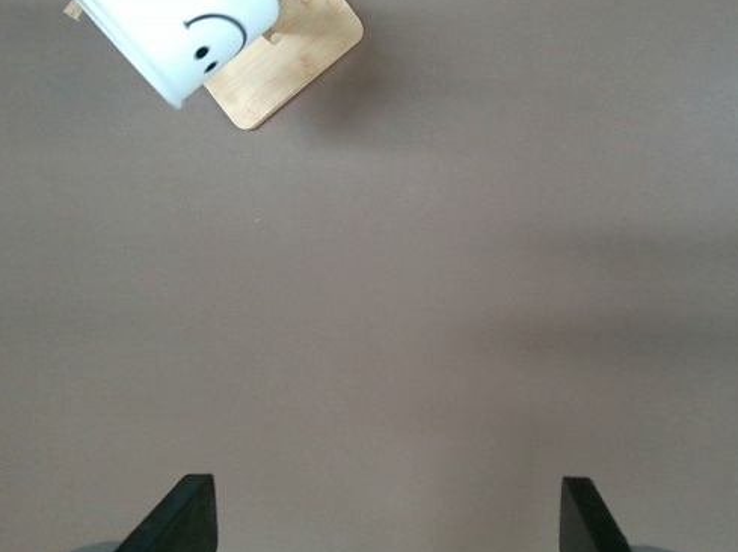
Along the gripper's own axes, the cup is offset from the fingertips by 11.6 centimetres to the left, 18.9 centimetres up and 15.4 centimetres forward.
